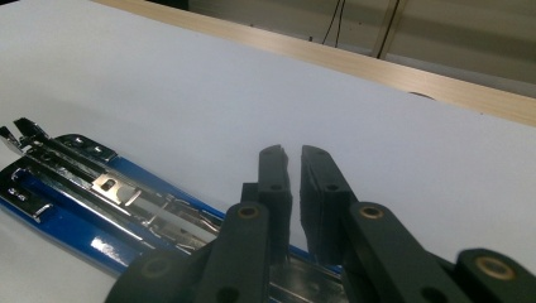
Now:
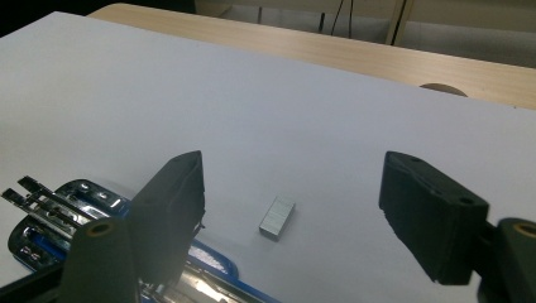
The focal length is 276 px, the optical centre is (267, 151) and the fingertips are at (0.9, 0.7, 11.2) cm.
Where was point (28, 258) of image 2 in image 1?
[15, 199]
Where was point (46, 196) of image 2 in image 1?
[40, 142]
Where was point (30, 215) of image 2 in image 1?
[24, 155]
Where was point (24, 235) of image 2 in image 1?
[12, 178]
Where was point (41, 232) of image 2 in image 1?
[32, 174]
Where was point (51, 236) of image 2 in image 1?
[43, 177]
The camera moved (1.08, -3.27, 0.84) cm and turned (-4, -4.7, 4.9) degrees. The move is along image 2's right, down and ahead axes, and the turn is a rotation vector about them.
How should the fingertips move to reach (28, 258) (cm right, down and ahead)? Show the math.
Match in image 1: (15, 199)
Lens distortion: small
Without the rotation = (15, 199) rotated by (4, 4.7, -4.9) degrees = (60, 196)
Shift in y = 196 − 258 = -62 px
Pixels from centre = 196 − 151 = 45 px
Depth = (focal length × move down − pixels from centre × move ahead) ÷ shift = (276 × (-3.27) − 45 × 0.84) ÷ (-62) = (-902.52 − 37.8) ÷ (-62) = -940.32 ÷ (-62) = 15.2 cm
Right of the camera ≈ -13.3 cm
Down from the camera ≈ 6.0 cm
From the fingertips = (right, down, depth) − fingertips = (-13.3, 6.0, 15.2) − (0.9, 0.7, 11.2) = (-14.2, 5.3, 4.0) cm
Would closing now pinch that exact spot? no
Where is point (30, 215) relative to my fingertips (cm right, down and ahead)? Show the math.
Match in image 1: (24, 155)
Lens distortion: small
Without the rotation = (24, 155) rotated by (4, 4.7, -4.9) degrees = (62, 155)
Shift in y = 155 − 215 = -60 px
Pixels from centre = 155 − 151 = 4 px
Depth = (focal length × move down − pixels from centre × move ahead) ÷ shift = (276 × (-3.27) − 4 × 0.84) ÷ (-60) = (-902.52 − 3.36) ÷ (-60) = -905.88 ÷ (-60) = 15.1 cm
Right of the camera ≈ -13.1 cm
Down from the camera ≈ 3.6 cm
From the fingertips = (right, down, depth) − fingertips = (-13.1, 3.6, 15.1) − (0.9, 0.7, 11.2) = (-14.0, 2.9, 3.9) cm
Would closing now pinch that exact spot? no
